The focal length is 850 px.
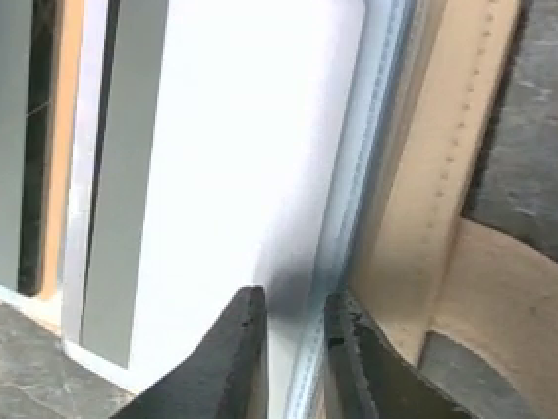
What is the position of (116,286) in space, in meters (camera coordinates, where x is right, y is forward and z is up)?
(-0.033, 0.177, -0.016)

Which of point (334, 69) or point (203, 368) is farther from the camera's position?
point (334, 69)

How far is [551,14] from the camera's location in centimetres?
12.6

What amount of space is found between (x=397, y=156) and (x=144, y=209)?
0.053 meters

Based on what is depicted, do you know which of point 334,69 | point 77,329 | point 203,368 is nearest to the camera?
point 203,368

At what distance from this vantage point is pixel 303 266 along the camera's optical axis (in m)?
0.151

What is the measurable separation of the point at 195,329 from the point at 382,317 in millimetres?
40

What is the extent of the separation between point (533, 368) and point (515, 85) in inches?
1.87

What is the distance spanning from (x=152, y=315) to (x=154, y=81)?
1.90 inches

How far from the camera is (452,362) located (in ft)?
0.490

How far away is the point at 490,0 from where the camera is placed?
129mm

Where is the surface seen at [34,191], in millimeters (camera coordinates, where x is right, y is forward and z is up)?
(-52, 183, 4)

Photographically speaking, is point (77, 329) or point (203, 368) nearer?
point (203, 368)

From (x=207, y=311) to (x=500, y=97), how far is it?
70 mm

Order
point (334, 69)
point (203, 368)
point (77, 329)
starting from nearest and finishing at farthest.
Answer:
point (203, 368), point (334, 69), point (77, 329)

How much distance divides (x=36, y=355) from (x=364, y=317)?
0.113 m

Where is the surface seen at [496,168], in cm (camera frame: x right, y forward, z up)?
(3.5, 13.7, 0.7)

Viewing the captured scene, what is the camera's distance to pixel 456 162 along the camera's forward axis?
0.448 ft

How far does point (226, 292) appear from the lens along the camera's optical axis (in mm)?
162

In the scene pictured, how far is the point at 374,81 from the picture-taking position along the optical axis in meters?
0.136

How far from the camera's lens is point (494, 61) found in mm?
131

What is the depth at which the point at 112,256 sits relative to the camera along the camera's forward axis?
17.5 cm
